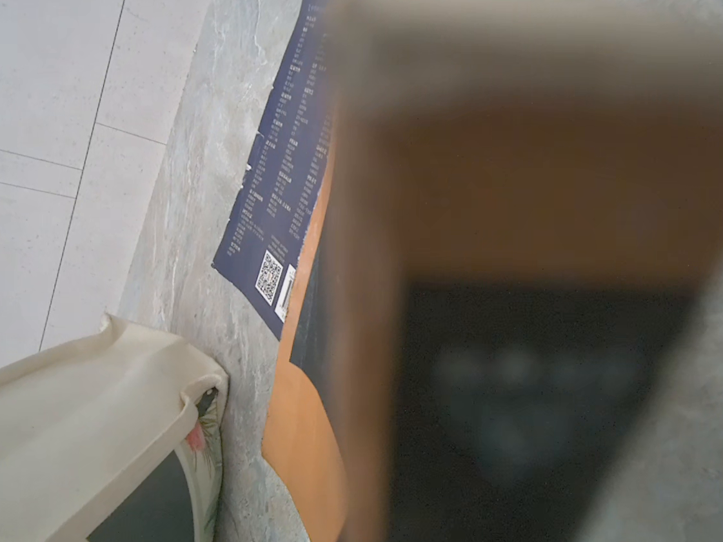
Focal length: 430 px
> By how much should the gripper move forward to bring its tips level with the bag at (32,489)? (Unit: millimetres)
67 millimetres
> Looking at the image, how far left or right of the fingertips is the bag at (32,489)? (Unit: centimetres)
left: 17.7 centimetres
